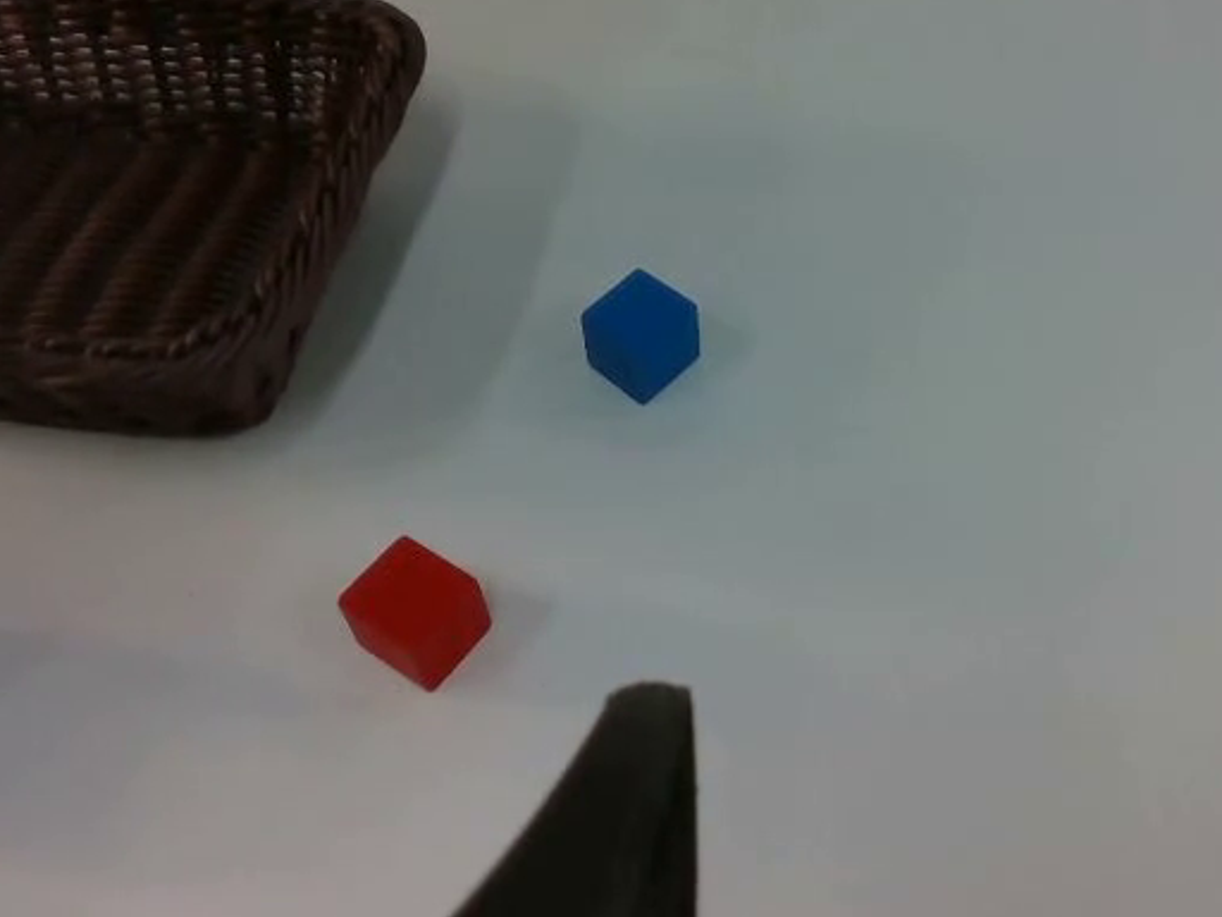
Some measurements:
Someone behind the camera is looking at the small blue cube located at (640, 337). Which way should they turn their head to see the red cube located at (416, 612), left or right? Answer: left
With x set to the red cube located at (416, 612)'s center column, would img[:, :x] contain the small blue cube located at (640, 337)'s center? Answer: no
